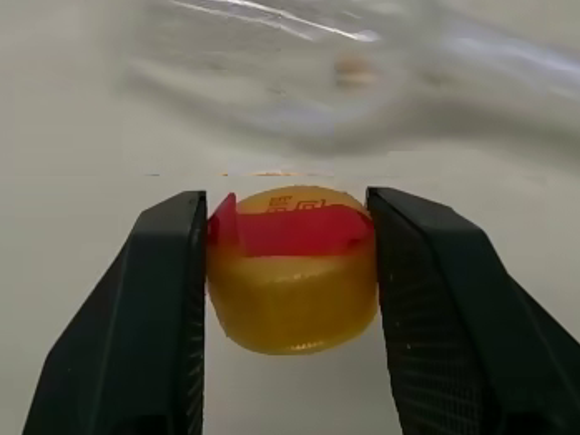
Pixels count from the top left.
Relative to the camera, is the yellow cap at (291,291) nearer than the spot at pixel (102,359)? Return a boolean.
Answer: False
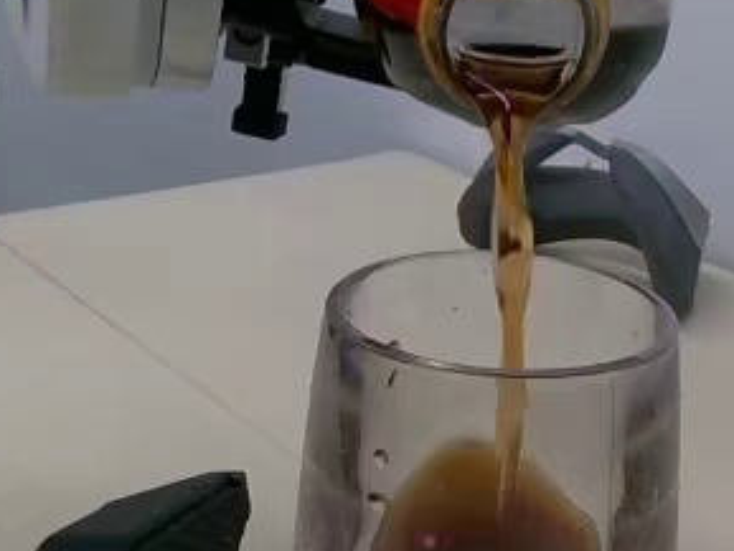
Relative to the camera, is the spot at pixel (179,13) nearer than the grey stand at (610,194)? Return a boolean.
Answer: True
